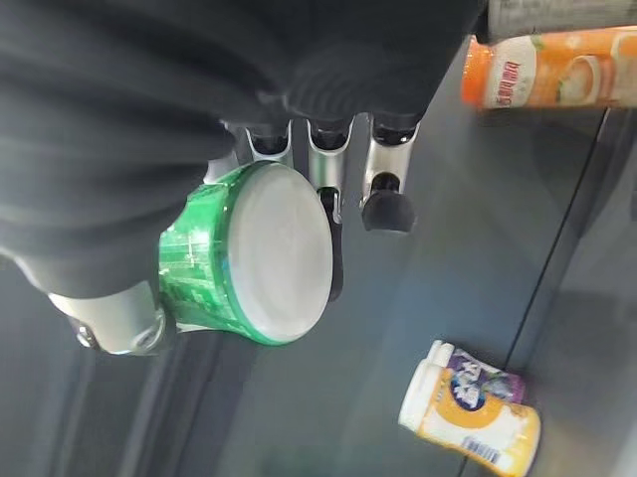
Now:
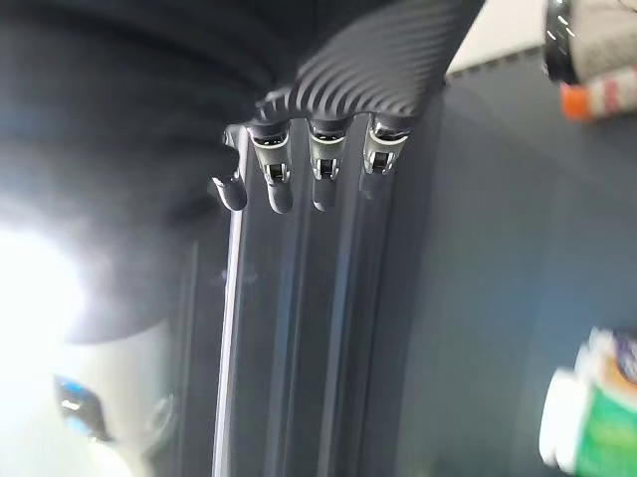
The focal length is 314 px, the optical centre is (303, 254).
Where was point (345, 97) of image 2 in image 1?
on the gripper
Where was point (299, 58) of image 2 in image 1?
on the gripper
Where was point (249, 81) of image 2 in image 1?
on the gripper
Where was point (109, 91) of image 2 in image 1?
on the gripper
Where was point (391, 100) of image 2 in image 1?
moved
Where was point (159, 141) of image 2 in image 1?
on the gripper
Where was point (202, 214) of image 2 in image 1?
on the gripper
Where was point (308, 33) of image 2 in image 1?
on the gripper
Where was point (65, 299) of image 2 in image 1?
out of view
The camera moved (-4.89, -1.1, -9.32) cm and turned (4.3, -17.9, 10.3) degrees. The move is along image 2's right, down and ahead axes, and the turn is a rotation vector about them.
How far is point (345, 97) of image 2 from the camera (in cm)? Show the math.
In image 1: it moves with the camera, so can't triangulate
Estimated depth ~ 7.6 cm
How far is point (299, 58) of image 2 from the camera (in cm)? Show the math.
In image 1: it moves with the camera, so can't triangulate
Estimated depth ~ 6.0 cm
